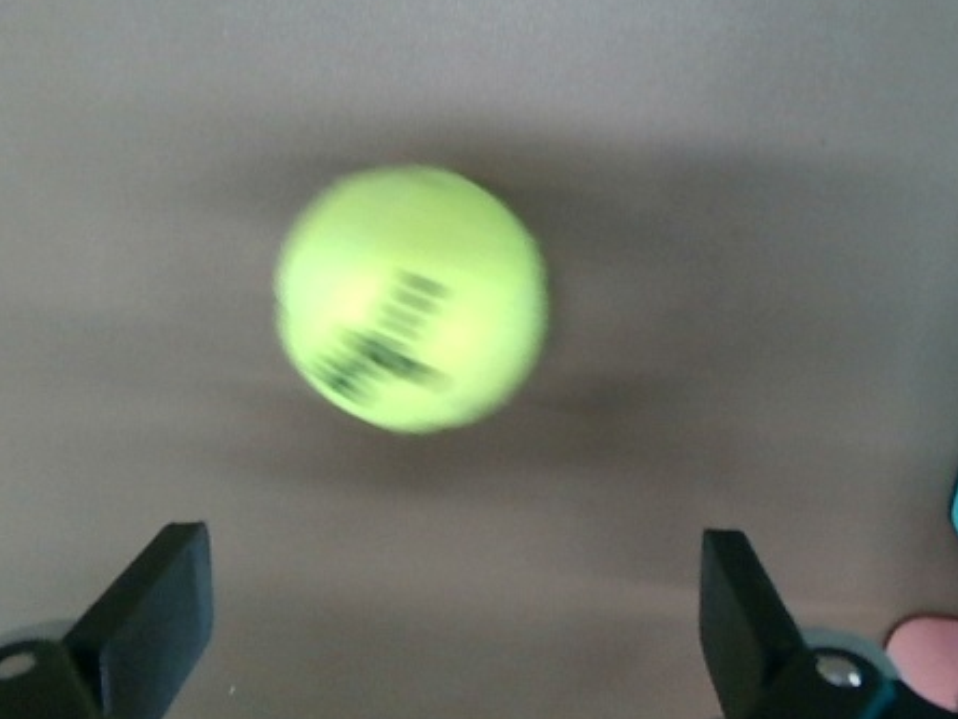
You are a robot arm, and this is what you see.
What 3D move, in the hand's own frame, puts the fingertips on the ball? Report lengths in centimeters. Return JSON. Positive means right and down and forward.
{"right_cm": -1.2, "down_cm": -4.6, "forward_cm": 2.4}
